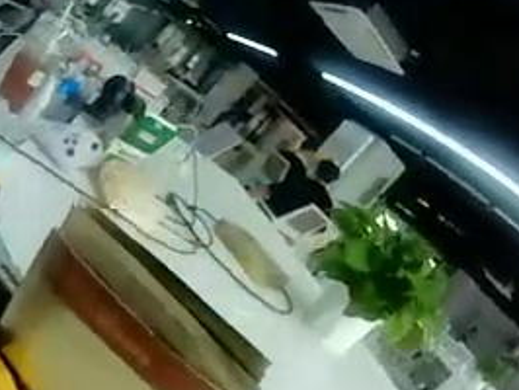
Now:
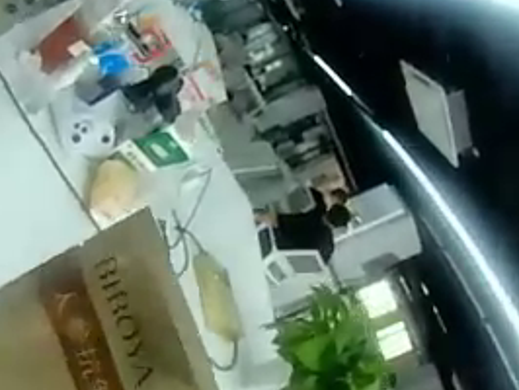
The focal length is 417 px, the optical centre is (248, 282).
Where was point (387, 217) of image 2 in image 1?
[360, 149]
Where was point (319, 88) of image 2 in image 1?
[244, 63]
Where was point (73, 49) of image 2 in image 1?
[32, 81]
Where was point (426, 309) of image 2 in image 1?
[432, 220]
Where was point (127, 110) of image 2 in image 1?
[97, 124]
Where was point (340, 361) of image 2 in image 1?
[386, 257]
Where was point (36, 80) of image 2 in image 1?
[10, 120]
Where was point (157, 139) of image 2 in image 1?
[142, 126]
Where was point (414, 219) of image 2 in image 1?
[385, 140]
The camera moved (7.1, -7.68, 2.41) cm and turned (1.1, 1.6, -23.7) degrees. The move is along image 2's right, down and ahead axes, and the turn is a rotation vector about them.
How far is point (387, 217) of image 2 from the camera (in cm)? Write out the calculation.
In image 1: (360, 149)
Lens distortion: too large to triangulate
Depth ≈ 511.9 cm
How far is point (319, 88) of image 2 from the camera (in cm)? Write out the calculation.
In image 1: (244, 63)
Lens distortion: too large to triangulate
Depth ≈ 578.7 cm
